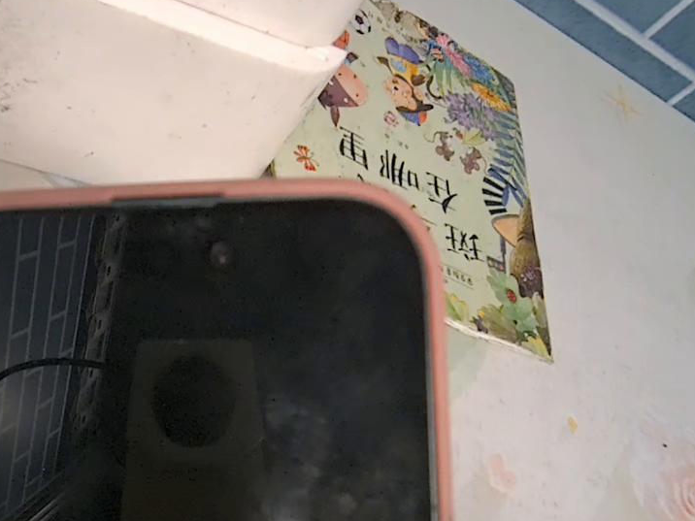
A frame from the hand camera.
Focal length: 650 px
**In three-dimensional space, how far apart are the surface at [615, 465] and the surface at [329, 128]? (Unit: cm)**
Approximately 21.3 cm.

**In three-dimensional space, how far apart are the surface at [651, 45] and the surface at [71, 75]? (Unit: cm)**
Approximately 49.2 cm.

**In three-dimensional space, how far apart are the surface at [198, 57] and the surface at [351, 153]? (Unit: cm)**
Approximately 13.3 cm.

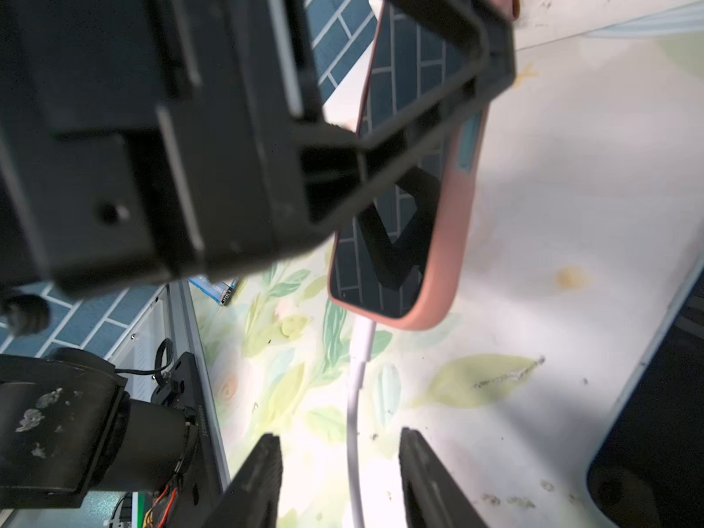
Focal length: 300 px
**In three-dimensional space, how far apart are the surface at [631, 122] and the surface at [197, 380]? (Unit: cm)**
Approximately 37.6 cm.

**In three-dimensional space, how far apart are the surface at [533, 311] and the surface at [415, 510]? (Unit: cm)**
Approximately 12.0 cm.

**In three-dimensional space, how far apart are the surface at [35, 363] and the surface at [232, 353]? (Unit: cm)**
Approximately 14.9 cm.

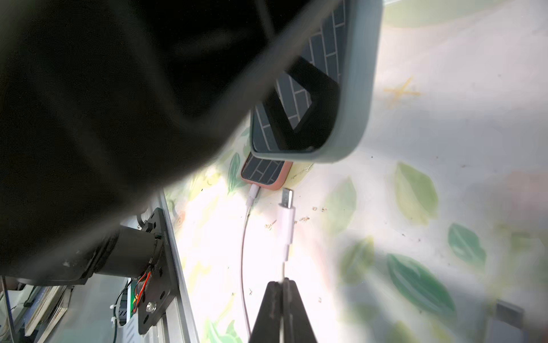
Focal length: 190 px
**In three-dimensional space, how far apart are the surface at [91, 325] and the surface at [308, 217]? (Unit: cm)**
Approximately 46.0 cm.

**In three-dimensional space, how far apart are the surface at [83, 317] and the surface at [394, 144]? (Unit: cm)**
Approximately 61.0 cm.

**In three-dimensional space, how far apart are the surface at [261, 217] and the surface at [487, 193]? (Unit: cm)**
Approximately 17.1 cm.

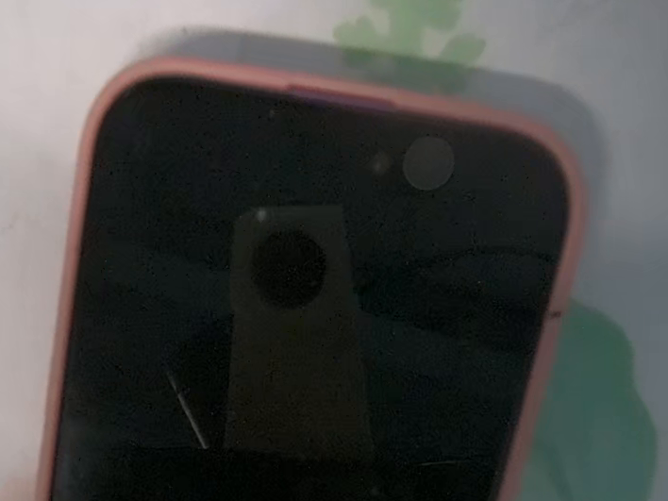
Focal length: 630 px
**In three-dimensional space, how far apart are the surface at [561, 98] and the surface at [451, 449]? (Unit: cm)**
Approximately 5.2 cm.

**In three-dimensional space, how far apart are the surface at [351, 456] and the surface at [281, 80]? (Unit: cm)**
Approximately 5.4 cm.

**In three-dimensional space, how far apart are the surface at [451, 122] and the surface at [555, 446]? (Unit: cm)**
Approximately 5.2 cm.

